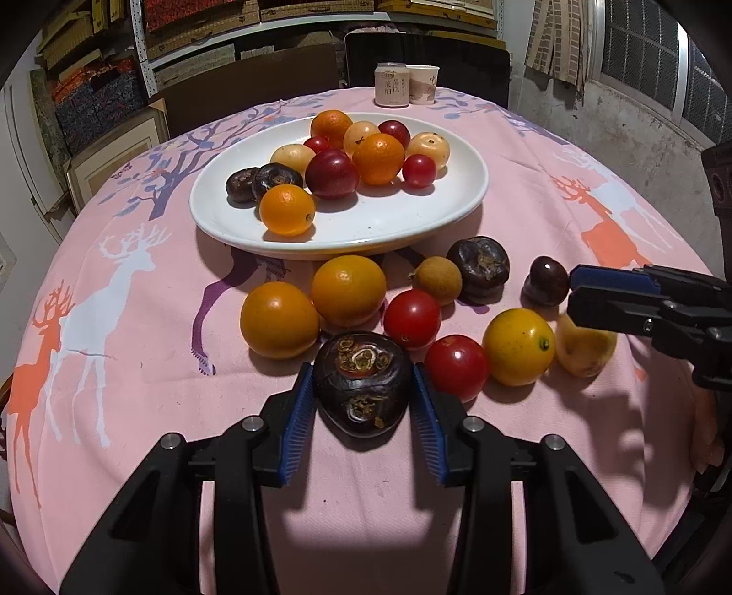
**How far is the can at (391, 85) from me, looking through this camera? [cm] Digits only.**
39.6

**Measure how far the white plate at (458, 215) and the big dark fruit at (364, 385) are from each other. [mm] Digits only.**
111

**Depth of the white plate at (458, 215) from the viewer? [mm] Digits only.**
154

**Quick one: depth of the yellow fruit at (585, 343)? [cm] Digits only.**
10.7

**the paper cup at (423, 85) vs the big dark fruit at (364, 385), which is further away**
paper cup

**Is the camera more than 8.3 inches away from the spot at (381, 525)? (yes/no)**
No.

